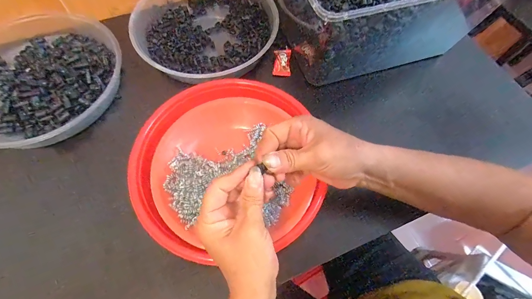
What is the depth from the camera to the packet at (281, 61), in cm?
41.5
